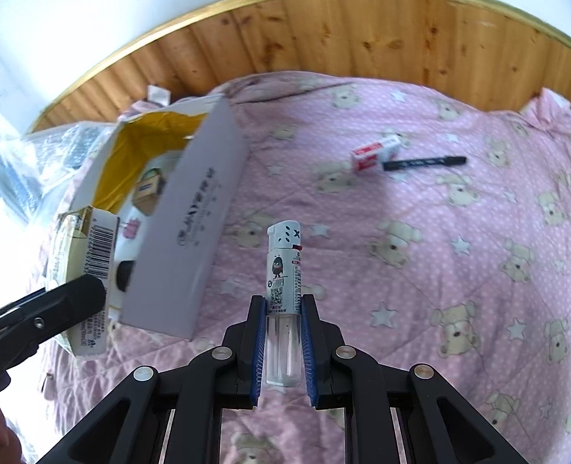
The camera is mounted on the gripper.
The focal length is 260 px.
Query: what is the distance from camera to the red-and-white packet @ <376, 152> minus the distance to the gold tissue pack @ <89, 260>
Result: 0.213 m
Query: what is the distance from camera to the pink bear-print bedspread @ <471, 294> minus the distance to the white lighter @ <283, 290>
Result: 0.108 m
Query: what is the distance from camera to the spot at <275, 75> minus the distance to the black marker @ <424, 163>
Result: 0.105 m
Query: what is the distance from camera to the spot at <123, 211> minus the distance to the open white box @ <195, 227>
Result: 0.118 m
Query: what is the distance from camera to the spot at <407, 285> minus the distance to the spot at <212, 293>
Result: -0.051 m
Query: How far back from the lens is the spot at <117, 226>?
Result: 0.114 m
